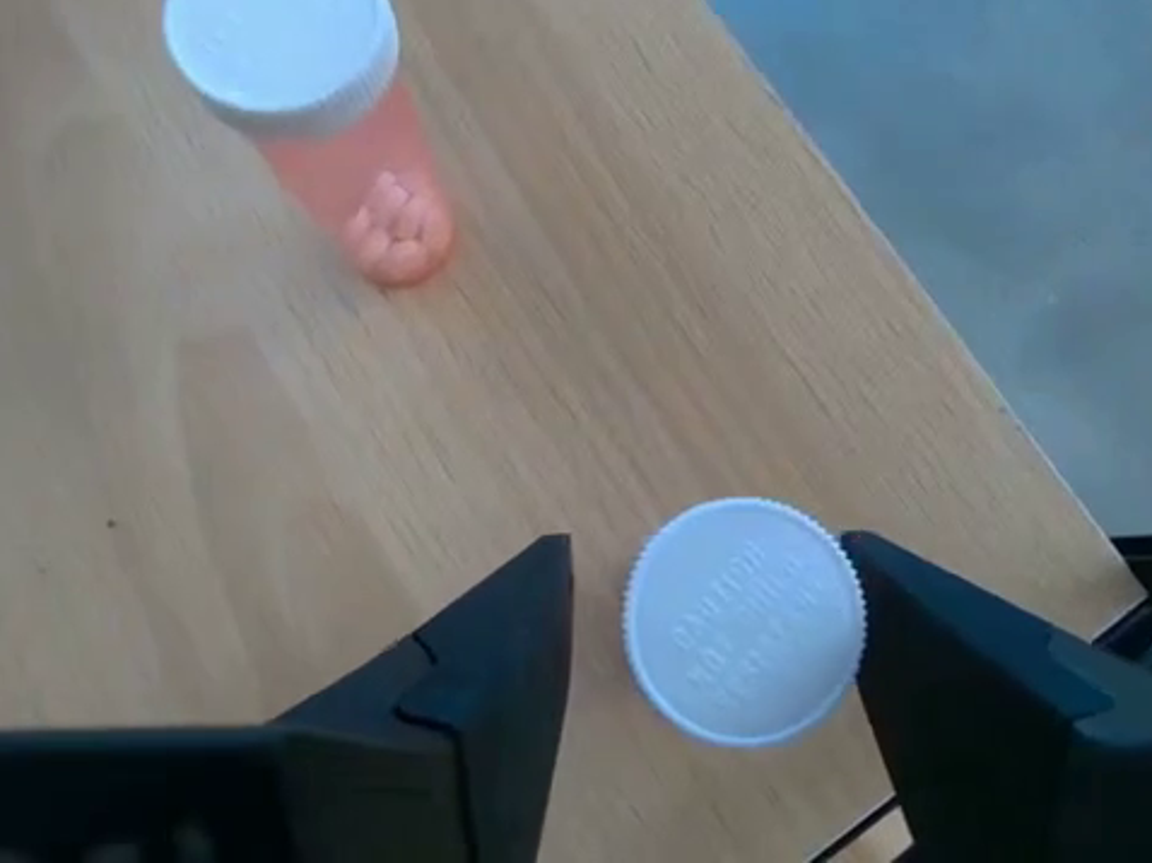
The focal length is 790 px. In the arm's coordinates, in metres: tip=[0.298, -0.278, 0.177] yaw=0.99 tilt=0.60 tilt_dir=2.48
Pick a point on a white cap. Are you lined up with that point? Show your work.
White cap: pixel (743, 620)
Where the gripper would land if lowered vertically: (720, 562)
Error right in the picture ≈ -0.001 m
Error up in the picture ≈ -0.008 m
Picture right, in the arm's axes = (cos(yaw), sin(yaw)) = (cos(0.99), sin(0.99)) = (0.549, 0.836)
Picture up, in the arm's axes = (-sin(yaw), cos(yaw)) = (-0.836, 0.549)
Move = error right · picture right + error up · picture up = -0.001 · (0.549, 0.836) + (-0.008) · (-0.836, 0.549) = (0.006, -0.005) m
Goal = tip + move = (0.298, -0.278) + (0.006, -0.005) = (0.304, -0.283) m
Length of the move = √(0.006² + (-0.005)²) = 0.008 m
Lined up (within 0.02 m)? 0.008 < 0.02, so yes
